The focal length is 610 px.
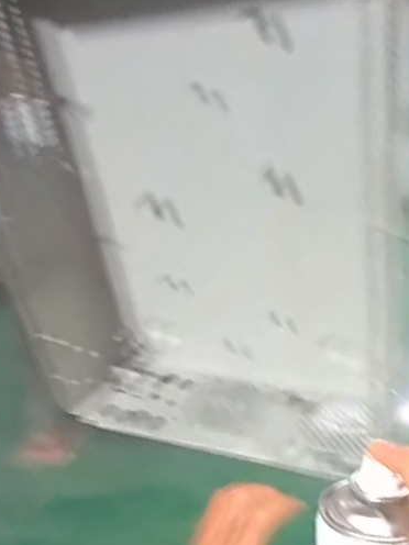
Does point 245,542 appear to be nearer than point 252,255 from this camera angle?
Yes

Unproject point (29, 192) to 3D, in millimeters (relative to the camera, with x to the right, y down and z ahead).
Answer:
(-164, -72, 592)

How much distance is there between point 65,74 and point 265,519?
415 millimetres

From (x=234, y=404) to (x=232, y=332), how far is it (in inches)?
2.98

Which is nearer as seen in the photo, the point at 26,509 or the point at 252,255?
the point at 252,255

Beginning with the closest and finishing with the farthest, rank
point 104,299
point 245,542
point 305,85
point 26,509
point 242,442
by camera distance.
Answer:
point 245,542, point 305,85, point 242,442, point 104,299, point 26,509

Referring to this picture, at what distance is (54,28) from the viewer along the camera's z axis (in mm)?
540

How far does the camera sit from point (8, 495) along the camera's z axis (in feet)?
4.852

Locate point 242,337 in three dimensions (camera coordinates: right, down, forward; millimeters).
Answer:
(37, 65, 599)

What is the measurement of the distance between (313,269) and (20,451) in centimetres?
120.5

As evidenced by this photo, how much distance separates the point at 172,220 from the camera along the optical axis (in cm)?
58.4

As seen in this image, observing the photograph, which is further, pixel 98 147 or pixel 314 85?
pixel 98 147

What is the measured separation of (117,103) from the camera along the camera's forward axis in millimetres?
568

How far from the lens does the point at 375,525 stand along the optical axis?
295mm

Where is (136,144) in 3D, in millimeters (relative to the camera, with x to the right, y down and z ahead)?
(-61, -114, 581)

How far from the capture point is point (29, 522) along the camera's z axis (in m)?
1.439

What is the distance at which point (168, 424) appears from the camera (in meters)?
0.598

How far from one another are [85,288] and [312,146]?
0.310 meters

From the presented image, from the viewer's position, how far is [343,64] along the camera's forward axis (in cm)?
49.7

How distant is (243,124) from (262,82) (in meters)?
0.039

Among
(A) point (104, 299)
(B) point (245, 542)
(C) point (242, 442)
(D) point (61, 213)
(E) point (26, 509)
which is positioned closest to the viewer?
(B) point (245, 542)

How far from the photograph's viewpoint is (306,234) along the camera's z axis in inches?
22.03

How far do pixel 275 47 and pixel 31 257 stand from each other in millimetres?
318
